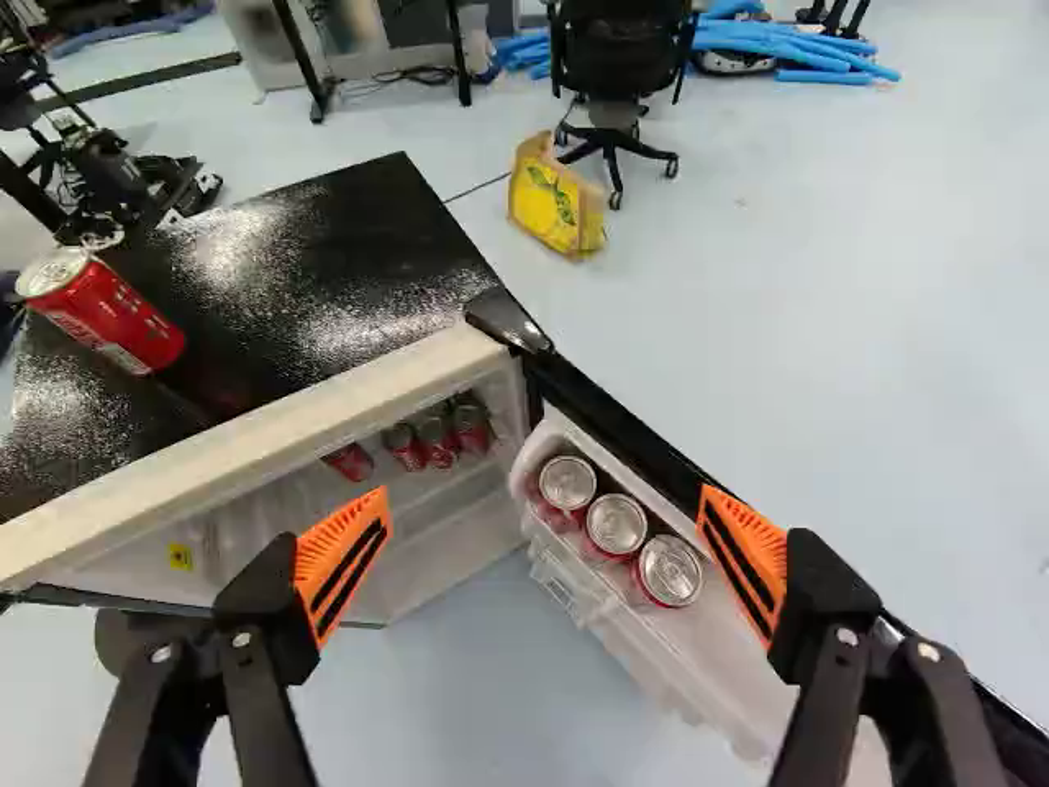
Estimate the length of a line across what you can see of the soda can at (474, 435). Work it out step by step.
Physical size ~ 9.7 cm
Edge pixels: (466, 401), (479, 454)
Size in the image = sqrt((479 - 466)**2 + (454 - 401)**2) = 55 px
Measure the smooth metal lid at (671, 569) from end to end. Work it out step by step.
Physical size ~ 5.0 cm
Edge pixels: (649, 592), (692, 549)
Size in the image = sqrt((692 - 649)**2 + (592 - 549)**2) = 61 px
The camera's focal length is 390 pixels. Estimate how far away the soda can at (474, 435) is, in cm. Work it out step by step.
Distance = focal length * physical size / size in the image = 390 * 9.7 / 55 = 68.8 cm
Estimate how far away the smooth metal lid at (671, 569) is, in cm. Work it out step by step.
Distance = focal length * physical size / size in the image = 390 * 5.0 / 61 = 32.0 cm
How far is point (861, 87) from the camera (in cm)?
237.6
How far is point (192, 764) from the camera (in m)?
0.094
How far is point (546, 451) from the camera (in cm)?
37.3
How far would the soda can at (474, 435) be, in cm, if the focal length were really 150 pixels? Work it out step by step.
Distance = focal length * physical size / size in the image = 150 * 9.7 / 55 = 26.5 cm
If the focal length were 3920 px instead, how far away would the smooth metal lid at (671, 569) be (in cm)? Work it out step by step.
Distance = focal length * physical size / size in the image = 3920 * 5.0 / 61 = 321.3 cm
